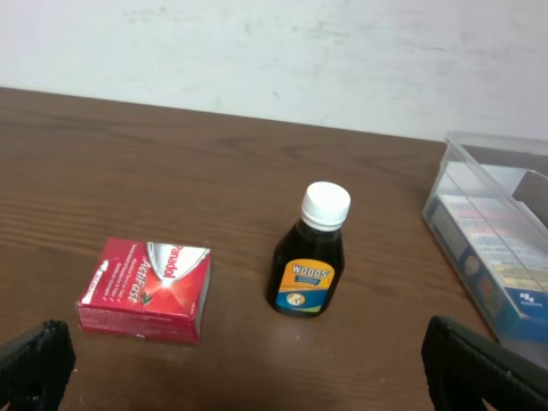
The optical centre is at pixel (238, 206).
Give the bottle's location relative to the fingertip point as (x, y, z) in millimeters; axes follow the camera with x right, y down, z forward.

(50, 6, 167)

